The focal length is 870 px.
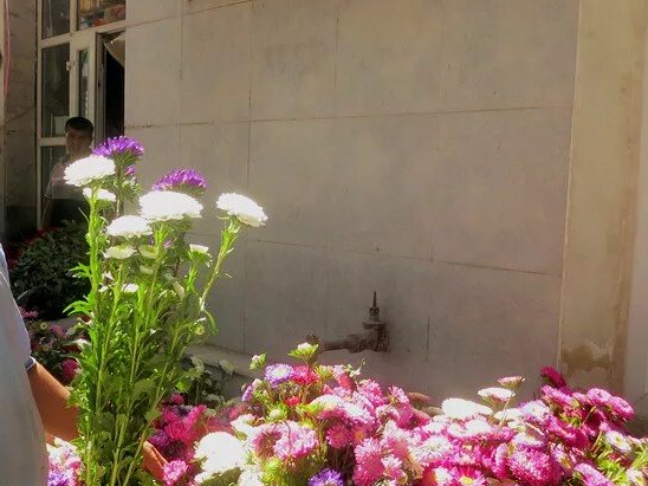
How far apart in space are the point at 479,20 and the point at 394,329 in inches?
41.8

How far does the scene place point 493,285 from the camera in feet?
9.14

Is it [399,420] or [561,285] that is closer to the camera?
[399,420]

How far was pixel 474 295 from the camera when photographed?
2.84 meters

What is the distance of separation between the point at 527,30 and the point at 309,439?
145 centimetres

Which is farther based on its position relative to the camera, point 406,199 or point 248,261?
point 248,261

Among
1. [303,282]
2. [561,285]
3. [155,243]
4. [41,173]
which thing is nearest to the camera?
[155,243]

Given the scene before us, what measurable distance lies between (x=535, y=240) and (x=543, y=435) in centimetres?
83

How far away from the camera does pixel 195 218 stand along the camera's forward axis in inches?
65.4

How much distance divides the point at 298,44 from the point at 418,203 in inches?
34.4

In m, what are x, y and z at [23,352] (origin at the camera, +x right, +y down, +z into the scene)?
(-0.64, 0.23, 1.79)

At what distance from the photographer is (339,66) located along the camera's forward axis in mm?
3258

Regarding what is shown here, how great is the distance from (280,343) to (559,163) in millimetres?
1472

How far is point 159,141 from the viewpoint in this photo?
4.15 meters

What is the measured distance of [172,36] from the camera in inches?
160

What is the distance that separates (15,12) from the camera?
24.0ft

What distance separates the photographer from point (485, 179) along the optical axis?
2.80 m

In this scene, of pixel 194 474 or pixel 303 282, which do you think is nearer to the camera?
pixel 194 474

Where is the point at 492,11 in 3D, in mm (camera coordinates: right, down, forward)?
(514, -713, 2776)

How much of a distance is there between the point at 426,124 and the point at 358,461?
141 centimetres

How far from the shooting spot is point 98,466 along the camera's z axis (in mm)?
1698

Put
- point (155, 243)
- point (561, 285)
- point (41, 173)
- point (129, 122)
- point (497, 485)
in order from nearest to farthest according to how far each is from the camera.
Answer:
point (155, 243)
point (497, 485)
point (561, 285)
point (129, 122)
point (41, 173)

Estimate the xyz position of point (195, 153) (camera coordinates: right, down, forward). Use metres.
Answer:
(-0.59, -0.41, 3.95)
